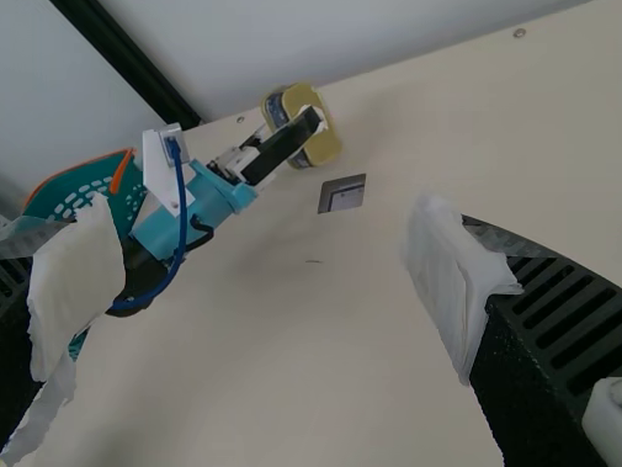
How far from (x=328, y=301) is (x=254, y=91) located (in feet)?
1.52

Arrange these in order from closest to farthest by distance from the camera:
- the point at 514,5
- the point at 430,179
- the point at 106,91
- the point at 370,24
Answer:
the point at 430,179 → the point at 514,5 → the point at 370,24 → the point at 106,91

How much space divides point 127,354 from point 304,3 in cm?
55.2

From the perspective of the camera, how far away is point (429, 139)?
583 millimetres

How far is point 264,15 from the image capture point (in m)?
0.72

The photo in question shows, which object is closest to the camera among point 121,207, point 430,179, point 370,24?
point 430,179

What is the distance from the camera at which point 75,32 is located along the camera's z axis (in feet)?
2.63

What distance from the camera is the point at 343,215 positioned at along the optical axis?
0.59 metres

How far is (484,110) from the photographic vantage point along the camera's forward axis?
0.57 metres

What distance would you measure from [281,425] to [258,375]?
0.210 ft

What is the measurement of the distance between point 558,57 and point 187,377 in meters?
0.57

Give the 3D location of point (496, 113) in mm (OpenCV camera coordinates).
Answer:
(211, -136, 554)

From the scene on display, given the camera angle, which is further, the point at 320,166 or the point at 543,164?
the point at 320,166

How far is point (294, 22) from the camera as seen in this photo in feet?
2.36

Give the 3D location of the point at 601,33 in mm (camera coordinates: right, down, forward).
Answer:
(322, -221, 541)

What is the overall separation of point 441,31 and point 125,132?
25.85 inches

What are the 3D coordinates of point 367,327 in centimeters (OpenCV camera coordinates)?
(5.7, 9.4, 49.0)

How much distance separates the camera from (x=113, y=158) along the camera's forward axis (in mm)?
900

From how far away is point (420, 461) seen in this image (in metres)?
0.40

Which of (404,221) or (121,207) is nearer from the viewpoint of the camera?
(404,221)

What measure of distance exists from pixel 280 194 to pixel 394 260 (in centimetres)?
21.3

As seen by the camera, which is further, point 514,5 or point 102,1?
point 102,1

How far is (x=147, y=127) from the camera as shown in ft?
3.19
